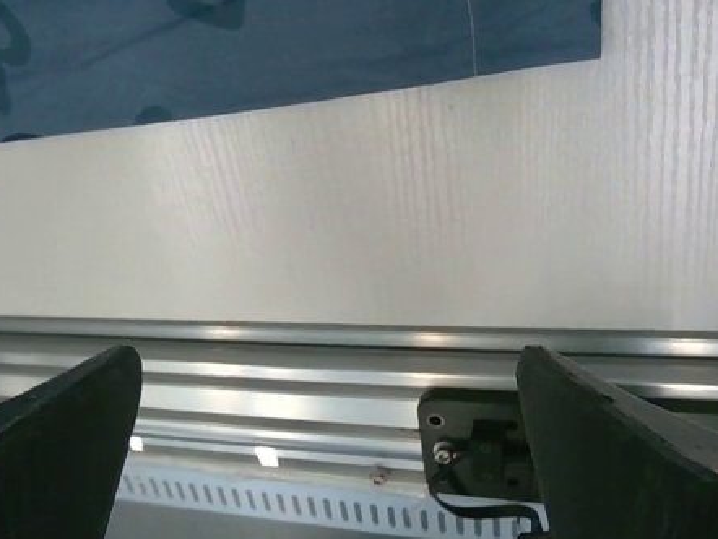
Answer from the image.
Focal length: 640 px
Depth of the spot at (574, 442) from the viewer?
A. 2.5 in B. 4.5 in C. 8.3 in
B
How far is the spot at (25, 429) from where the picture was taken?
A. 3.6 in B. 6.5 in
A
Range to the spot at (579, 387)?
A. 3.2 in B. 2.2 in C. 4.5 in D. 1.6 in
C
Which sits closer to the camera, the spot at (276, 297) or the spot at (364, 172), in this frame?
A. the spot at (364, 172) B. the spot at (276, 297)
A
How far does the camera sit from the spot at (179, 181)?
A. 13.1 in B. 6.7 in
A
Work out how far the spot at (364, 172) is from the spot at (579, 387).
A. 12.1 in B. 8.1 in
B
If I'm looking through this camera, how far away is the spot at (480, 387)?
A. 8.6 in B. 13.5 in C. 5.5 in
B
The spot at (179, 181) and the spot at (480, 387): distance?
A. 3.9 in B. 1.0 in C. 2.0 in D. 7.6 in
D
